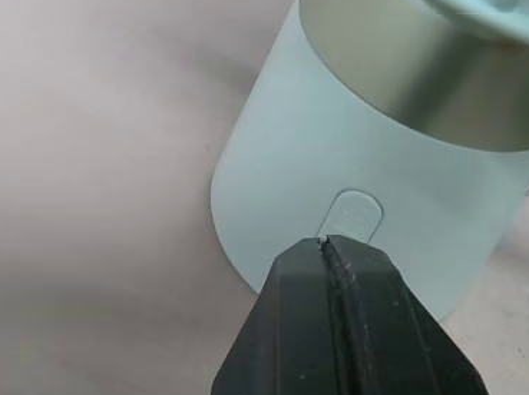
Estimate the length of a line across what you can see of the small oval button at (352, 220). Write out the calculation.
Real size ~ 1.0 cm
Endpoints: (330, 208), (373, 231)
Apparent size = sqrt((373 - 330)**2 + (231 - 208)**2) = 49 px
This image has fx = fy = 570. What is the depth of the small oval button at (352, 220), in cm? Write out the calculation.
Distance from the camera = focal length * real size / apparent size = 570 * 1.0 / 49 = 11.6 cm
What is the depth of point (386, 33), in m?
0.10
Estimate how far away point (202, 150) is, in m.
0.17
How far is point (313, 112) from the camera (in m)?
0.12
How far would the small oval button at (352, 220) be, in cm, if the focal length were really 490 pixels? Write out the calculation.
Distance from the camera = focal length * real size / apparent size = 490 * 1.0 / 49 = 10.0 cm
